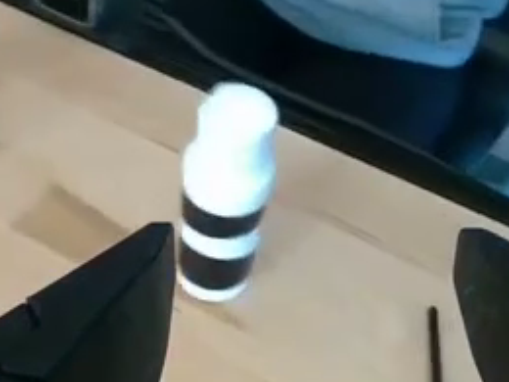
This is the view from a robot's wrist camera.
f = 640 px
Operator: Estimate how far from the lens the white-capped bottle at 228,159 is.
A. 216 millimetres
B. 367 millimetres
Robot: A. 216 millimetres
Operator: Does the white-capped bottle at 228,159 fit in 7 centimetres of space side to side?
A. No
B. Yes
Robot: B. Yes
